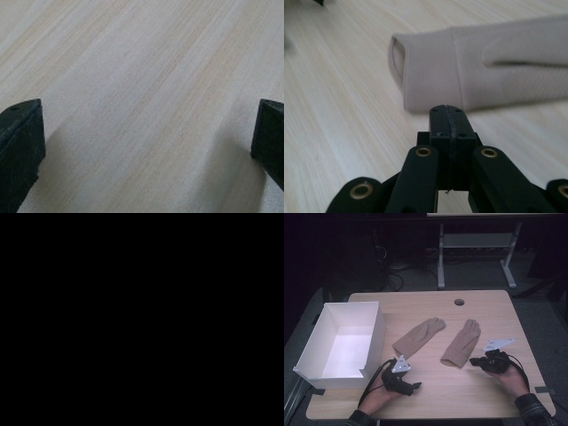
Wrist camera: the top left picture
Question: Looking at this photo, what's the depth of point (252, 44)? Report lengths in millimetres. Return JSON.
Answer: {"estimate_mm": 134}

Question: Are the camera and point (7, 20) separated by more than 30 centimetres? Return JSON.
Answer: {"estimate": false}

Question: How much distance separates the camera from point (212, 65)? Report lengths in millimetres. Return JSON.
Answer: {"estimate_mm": 127}

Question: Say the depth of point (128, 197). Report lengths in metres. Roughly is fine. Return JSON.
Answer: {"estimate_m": 0.10}

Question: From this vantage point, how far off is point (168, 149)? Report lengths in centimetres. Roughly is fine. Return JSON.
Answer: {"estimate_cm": 11}

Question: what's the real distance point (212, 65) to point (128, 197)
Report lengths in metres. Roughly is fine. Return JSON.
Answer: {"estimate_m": 0.07}

